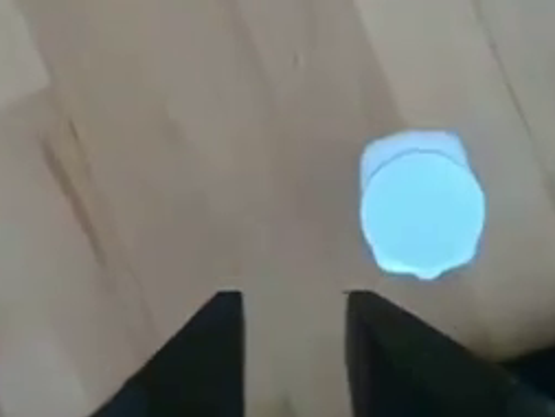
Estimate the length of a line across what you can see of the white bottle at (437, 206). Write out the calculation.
Real size ≈ 3.8 cm
Opposite edges: (360, 206), (485, 206)
Size in the image = 485 − 360 = 125 px
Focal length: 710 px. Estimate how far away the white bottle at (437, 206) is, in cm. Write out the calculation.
Distance from the camera = focal length × real size / size in the image = 710 × 3.8 / 125 = 21.6 cm
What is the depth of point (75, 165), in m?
0.314
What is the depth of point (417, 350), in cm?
8.1
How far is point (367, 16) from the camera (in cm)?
28.3
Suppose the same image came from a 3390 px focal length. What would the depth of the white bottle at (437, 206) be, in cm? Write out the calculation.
Distance from the camera = focal length × real size / size in the image = 3390 × 3.8 / 125 = 103.1 cm
